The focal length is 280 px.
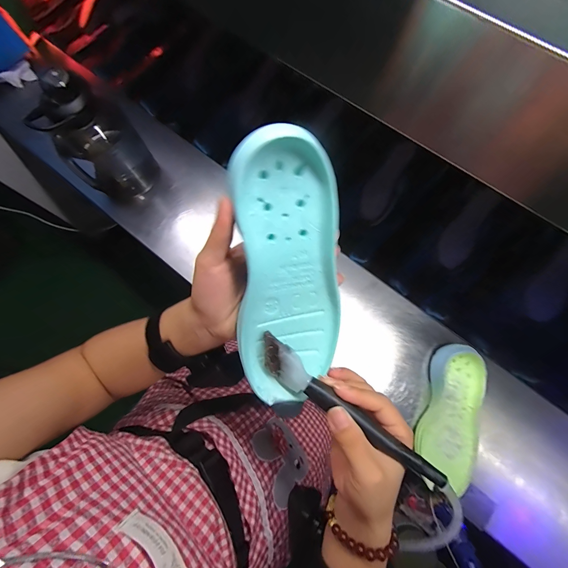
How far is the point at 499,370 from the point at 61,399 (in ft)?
2.126

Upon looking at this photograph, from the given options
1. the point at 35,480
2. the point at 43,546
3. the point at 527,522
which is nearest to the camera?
the point at 43,546

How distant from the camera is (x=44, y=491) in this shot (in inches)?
7.52

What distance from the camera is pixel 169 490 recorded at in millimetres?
290

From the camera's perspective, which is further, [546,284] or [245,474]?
[546,284]

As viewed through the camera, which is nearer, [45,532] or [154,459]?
[45,532]

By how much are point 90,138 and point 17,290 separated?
169.0 cm

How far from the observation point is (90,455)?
0.777ft

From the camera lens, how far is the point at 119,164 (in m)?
0.582

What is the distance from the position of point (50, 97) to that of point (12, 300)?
1.813m

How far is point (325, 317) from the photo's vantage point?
24.4 cm

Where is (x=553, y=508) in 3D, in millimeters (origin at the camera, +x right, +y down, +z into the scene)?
(431, 359, 454)

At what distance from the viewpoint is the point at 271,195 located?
0.656 feet

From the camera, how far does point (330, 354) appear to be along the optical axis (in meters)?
0.249

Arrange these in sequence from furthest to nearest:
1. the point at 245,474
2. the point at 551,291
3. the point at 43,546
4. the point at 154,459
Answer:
the point at 551,291, the point at 245,474, the point at 154,459, the point at 43,546

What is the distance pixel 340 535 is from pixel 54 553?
207mm

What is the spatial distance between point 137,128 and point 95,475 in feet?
2.086

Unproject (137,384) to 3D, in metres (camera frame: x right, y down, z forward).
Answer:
(-0.162, 0.111, 0.313)

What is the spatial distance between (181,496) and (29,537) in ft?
0.488

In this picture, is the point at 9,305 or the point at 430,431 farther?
the point at 9,305

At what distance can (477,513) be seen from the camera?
1.474ft

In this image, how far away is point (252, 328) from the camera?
0.235 m

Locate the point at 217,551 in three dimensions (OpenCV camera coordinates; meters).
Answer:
(-0.064, 0.257, 0.272)
